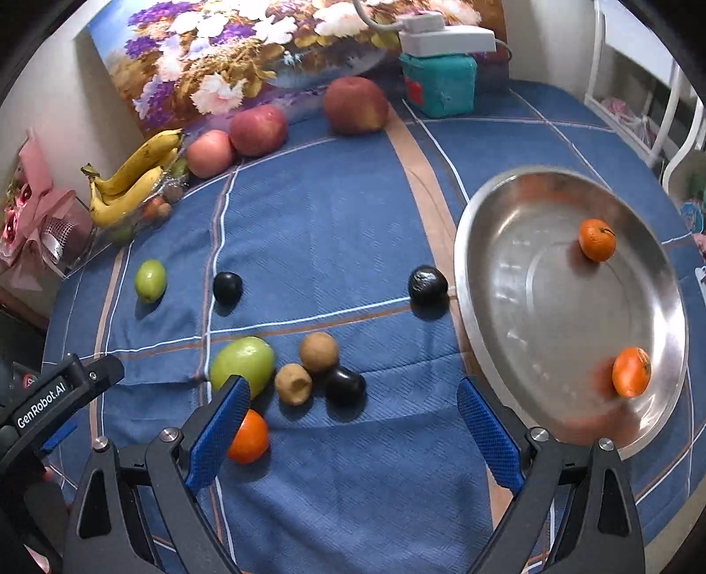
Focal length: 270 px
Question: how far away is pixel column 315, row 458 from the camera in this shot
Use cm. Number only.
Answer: 15.4

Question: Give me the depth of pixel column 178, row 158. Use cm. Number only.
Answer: 28.1

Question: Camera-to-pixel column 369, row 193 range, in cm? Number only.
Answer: 22.7

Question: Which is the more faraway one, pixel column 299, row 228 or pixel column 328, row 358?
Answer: pixel column 299, row 228

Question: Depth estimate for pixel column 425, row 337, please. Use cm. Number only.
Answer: 17.2

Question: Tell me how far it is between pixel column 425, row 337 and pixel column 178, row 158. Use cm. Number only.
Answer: 38.3

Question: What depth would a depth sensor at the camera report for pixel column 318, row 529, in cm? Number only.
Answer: 13.0

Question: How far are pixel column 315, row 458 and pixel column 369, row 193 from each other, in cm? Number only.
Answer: 21.5

